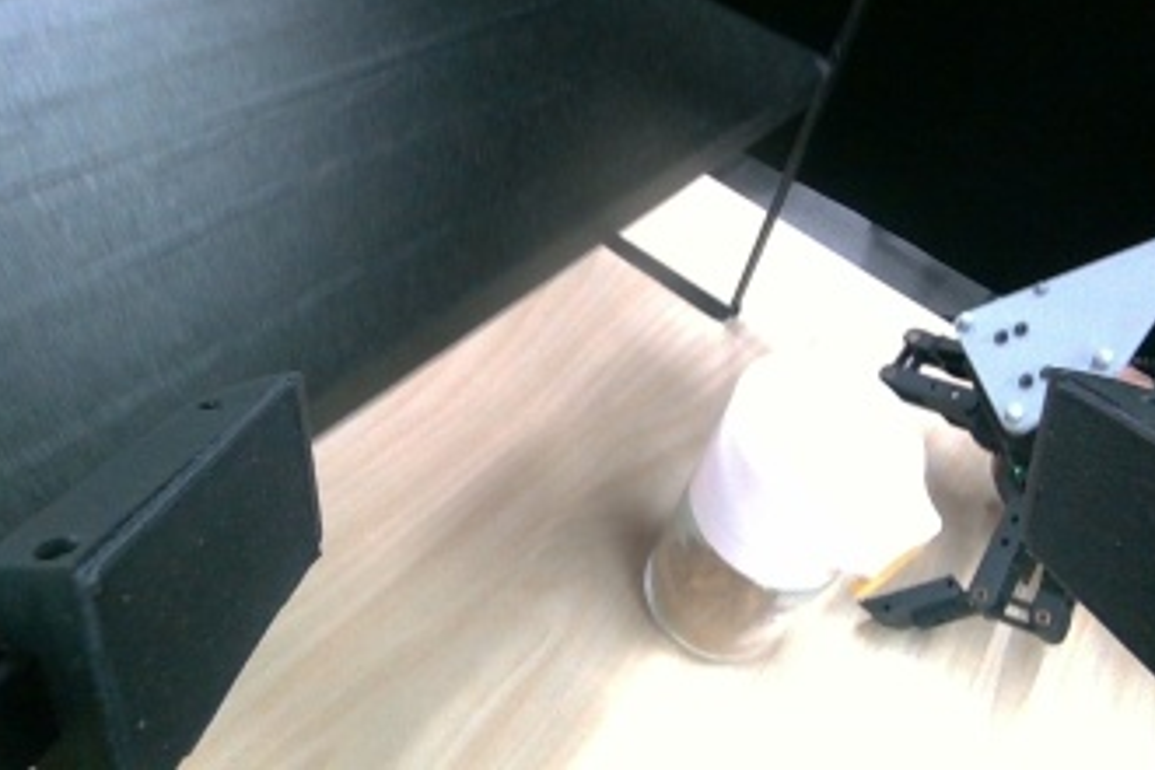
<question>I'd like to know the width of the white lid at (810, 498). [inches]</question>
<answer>2.7 inches.</answer>
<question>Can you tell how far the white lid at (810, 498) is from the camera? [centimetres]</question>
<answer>20.1 centimetres.</answer>
